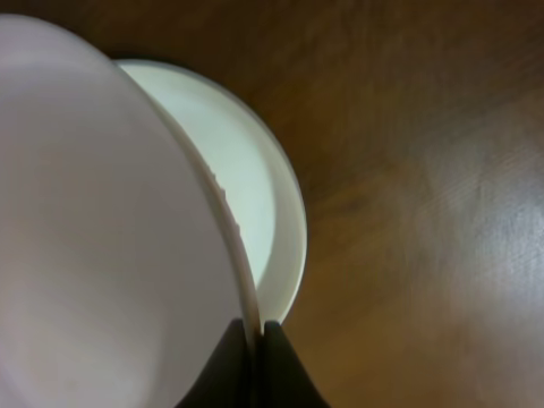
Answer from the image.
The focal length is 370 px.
[INFO] closest to lens, pixel (513,370) or pixel (475,17): Pixel (475,17).
[INFO] front-most of pixel (180,33), pixel (408,363): Pixel (180,33).
[INFO] pixel (475,17) → pixel (507,290) length: 158 millimetres.
